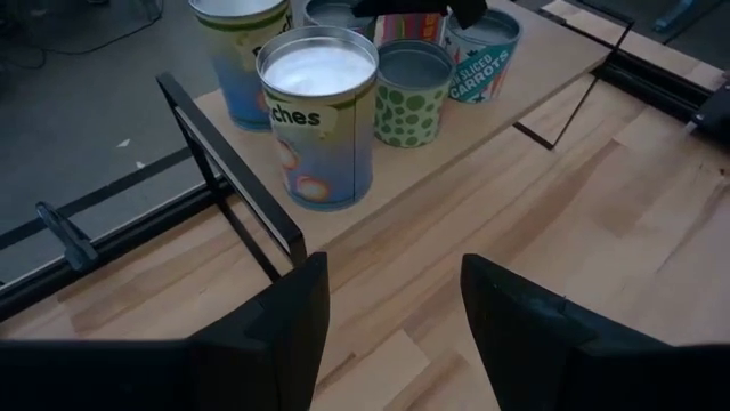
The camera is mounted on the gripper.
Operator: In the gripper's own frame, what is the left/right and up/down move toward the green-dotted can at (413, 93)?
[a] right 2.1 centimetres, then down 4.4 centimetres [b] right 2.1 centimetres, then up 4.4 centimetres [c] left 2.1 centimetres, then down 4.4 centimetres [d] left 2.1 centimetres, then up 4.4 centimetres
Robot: b
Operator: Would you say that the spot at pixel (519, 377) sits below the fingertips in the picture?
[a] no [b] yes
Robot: b
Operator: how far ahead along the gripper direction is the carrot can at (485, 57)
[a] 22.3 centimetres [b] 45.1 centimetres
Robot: a
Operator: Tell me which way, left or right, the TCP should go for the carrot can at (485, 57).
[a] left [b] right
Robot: b
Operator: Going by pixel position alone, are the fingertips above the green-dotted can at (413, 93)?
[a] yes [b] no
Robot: b
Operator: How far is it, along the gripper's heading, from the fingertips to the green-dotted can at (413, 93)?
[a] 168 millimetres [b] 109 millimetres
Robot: a
